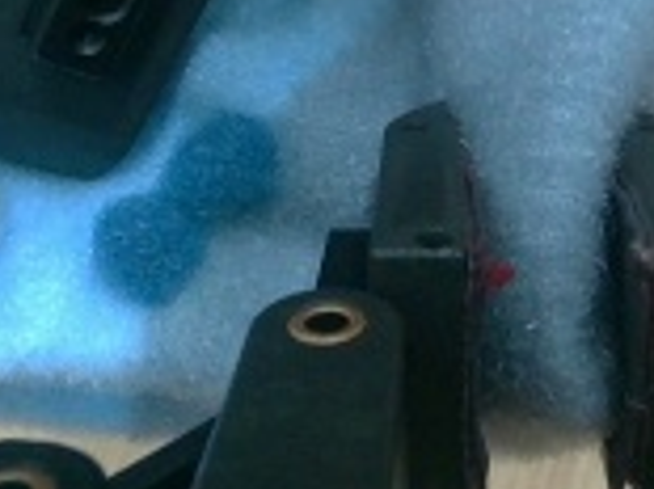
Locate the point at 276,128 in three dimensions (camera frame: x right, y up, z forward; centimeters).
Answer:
(-0.5, 1.3, 10.4)

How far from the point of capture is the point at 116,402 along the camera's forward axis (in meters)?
0.10

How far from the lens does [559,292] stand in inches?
3.29

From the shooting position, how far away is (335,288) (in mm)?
74

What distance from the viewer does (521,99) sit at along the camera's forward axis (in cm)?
9.1

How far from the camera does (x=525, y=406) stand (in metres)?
0.09

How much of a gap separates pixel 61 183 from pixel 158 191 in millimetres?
18

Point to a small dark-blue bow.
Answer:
[187, 204]

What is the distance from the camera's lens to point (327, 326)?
0.07 m

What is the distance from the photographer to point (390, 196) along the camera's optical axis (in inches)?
3.22

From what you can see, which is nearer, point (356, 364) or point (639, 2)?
point (356, 364)

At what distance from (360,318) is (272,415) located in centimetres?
1.2

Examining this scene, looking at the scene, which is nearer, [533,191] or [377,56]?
[533,191]

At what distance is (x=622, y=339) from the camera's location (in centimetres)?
8.2

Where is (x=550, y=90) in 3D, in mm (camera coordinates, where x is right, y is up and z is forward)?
(22, 15, 89)

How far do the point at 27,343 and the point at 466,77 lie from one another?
6.1 cm

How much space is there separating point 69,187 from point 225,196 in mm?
29

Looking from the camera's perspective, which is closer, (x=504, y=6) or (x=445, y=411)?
(x=445, y=411)
